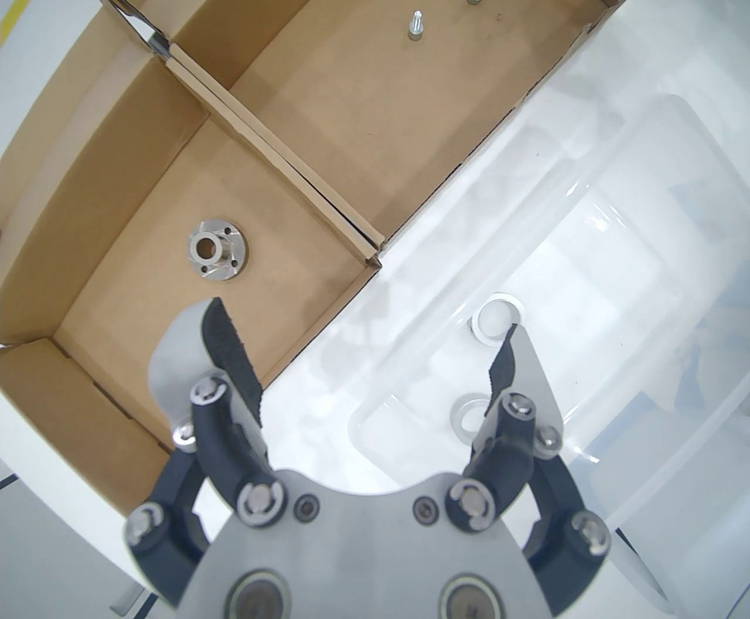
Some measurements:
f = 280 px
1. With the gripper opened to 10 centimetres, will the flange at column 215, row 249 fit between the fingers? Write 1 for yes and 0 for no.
1
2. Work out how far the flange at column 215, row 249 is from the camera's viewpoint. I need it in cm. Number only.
25.2
